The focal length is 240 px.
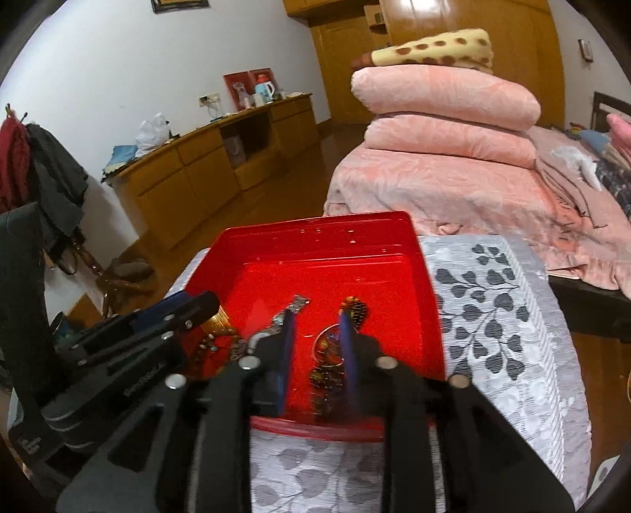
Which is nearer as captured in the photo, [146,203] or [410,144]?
[410,144]

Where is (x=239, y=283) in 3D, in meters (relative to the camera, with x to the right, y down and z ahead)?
(-0.110, 0.035, 0.333)

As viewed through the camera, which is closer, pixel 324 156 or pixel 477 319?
pixel 477 319

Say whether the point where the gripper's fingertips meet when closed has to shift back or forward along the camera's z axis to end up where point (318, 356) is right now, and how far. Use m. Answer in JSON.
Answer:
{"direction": "forward", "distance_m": 0.091}

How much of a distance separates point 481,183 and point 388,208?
0.287 metres

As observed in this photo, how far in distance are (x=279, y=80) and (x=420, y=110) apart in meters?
2.600

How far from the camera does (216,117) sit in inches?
72.90

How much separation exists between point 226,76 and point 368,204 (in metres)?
2.250

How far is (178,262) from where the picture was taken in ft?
4.414

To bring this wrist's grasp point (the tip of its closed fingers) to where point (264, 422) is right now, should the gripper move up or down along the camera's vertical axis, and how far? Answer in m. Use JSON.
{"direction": "down", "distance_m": 0.081}

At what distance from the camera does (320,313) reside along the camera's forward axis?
10.50 inches

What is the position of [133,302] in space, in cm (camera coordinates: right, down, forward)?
(-113.5, 26.9, 117.3)

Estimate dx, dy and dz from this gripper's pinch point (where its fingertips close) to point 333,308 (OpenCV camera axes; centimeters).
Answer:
(1.8, 1.9, 13.9)

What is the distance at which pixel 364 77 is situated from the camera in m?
0.626

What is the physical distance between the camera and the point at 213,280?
0.950 feet

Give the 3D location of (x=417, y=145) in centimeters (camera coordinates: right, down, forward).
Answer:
(33.1, -37.1, 68.5)

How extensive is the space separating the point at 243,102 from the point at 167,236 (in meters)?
1.653

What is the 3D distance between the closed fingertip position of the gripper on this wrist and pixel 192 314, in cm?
7.8

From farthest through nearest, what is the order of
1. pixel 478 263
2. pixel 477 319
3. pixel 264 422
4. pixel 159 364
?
pixel 478 263, pixel 477 319, pixel 264 422, pixel 159 364

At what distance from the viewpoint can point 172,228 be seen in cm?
136.6

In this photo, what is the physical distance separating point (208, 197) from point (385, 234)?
158.0 centimetres

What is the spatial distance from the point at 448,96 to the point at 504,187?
31.4cm

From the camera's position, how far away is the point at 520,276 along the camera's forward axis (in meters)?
0.227

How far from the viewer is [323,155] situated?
2.248 metres

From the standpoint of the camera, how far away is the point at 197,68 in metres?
1.493

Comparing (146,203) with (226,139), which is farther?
(226,139)

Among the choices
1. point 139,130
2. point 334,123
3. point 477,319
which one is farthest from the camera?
point 334,123
